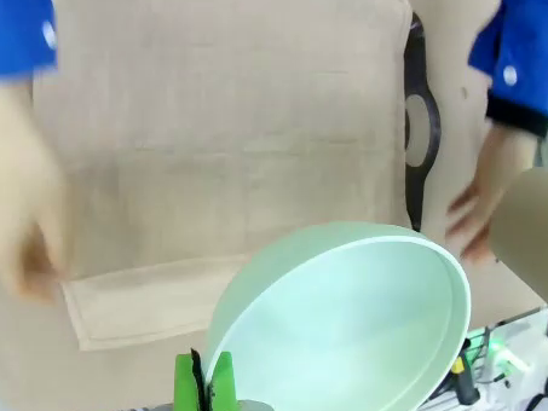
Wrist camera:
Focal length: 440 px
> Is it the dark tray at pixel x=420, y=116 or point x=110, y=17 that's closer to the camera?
Point x=110, y=17
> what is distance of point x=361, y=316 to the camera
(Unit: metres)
Approx. 0.181 m
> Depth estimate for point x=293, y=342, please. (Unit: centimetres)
Approx. 17.8 cm
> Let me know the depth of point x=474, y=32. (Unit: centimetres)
Approx. 52.7 cm
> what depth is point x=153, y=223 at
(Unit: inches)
Approx. 16.4 in
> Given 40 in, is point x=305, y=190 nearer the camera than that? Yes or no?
Yes
